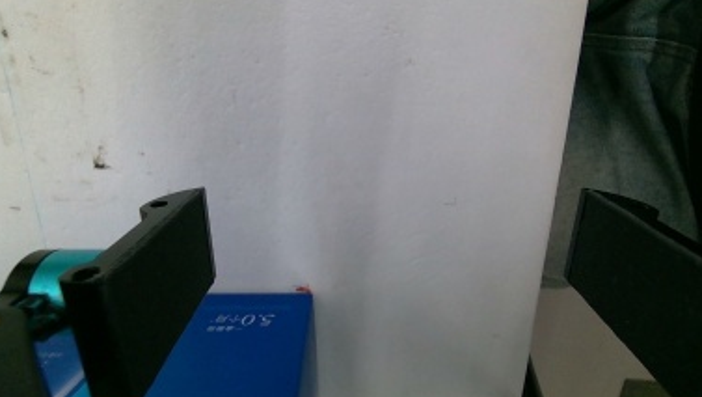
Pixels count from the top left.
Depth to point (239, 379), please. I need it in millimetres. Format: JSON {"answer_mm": 179}
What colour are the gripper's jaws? Black
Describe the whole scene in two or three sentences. A whitish surface with a few dark smudges fills most of the view, and two dark gripper jaws reach in from the left and right. At the bottom left is a blue item with pale printing that appears upside down, near a shiny teal and black rounded part. Beyond the surface's right edge there is dark, denim-like fabric with a visible seam.
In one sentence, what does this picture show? A gripper's two black jaws are held over a pale, slightly marked surface with a flat-faced printed item near the bottom edge.
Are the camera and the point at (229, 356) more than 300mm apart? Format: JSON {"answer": false}
